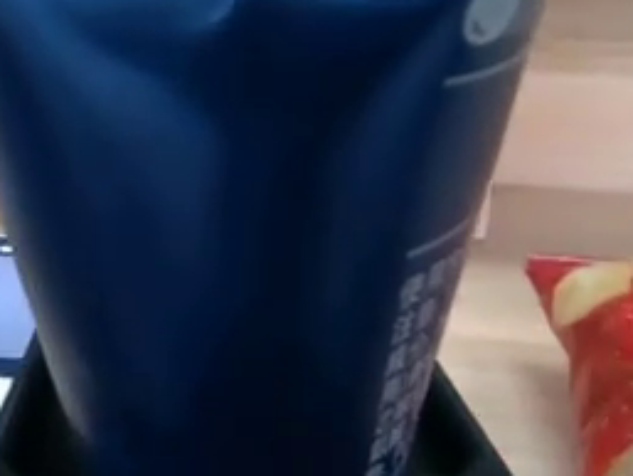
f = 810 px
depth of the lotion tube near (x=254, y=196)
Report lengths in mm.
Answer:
~46 mm.
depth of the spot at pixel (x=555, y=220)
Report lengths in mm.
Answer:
~521 mm.
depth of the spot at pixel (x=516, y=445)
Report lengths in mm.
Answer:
~319 mm.
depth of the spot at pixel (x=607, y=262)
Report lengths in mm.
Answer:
~341 mm.
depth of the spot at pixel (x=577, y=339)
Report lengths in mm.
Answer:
~313 mm.
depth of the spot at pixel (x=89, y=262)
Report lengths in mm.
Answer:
~49 mm.
